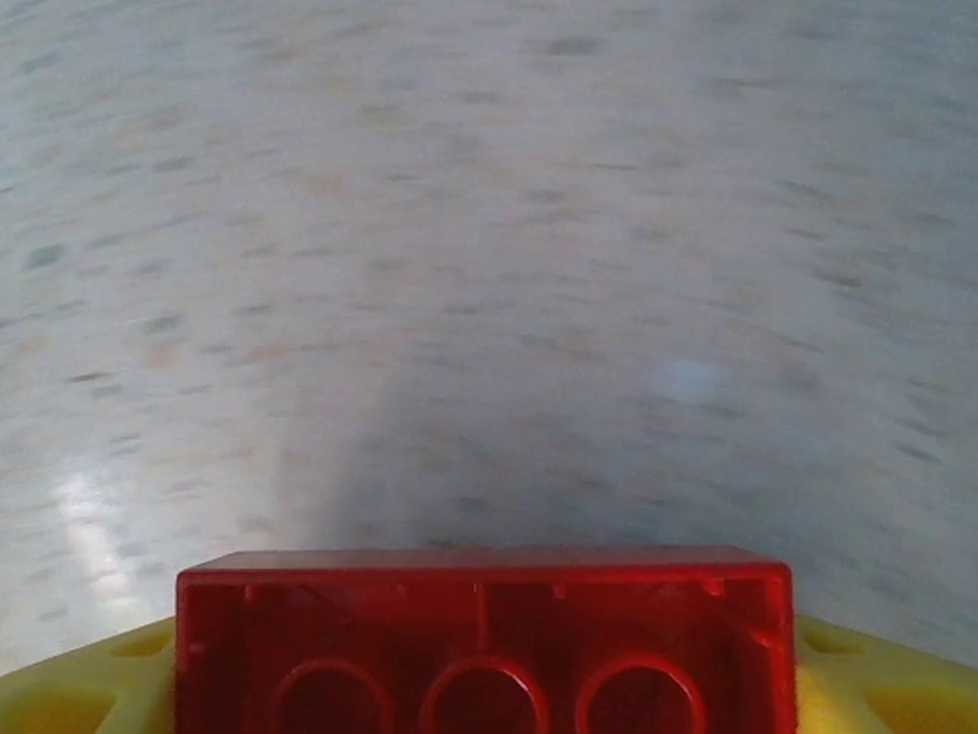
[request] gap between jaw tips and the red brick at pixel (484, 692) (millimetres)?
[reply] roughly 16 millimetres
